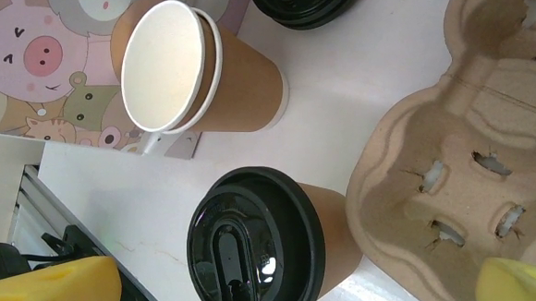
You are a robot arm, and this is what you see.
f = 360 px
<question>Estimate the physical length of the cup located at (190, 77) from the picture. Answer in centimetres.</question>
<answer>Somewhere around 11.2 cm.</answer>
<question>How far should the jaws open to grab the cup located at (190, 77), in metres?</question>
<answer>Approximately 0.079 m.</answer>
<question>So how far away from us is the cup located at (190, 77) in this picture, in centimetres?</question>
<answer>I'd say 22.0 cm.</answer>
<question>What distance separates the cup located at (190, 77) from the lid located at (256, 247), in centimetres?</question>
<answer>11.1 cm or so.</answer>
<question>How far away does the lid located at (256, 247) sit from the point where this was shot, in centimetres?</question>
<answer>Looks like 17.6 cm.</answer>
